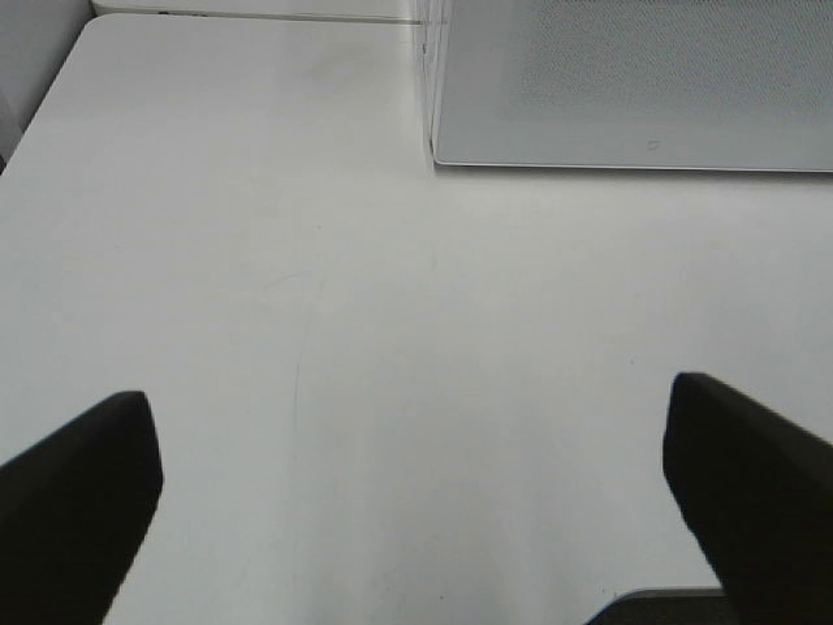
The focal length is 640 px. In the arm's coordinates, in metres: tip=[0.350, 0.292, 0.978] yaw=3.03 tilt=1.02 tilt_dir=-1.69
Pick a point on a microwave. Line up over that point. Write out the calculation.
Microwave: at (539, 83)
Going straight down, the gripper lands: below the picture
Gap right in the picture ≈ 0.097 m
Gap up in the picture ≈ 0.358 m
Picture right, in the arm's axes = (cos(yaw), sin(yaw)) = (cos(3.03), sin(3.03)) = (-0.994, 0.111)
Picture up, in the arm's axes = (-sin(yaw), cos(yaw)) = (-0.111, -0.994)
Move = gap right × picture right + gap up × picture up = 0.097 × (-0.994, 0.111) + 0.358 × (-0.111, -0.994) = (-0.136, -0.345) m
Target = tip + move = (0.350, 0.292) + (-0.136, -0.345) = (0.214, -0.053) m
Distance to move = √((-0.136)² + (-0.345)²) = 0.371 m
Lined up before moving (within 0.02 m)? 0.371 ≥ 0.02, so no
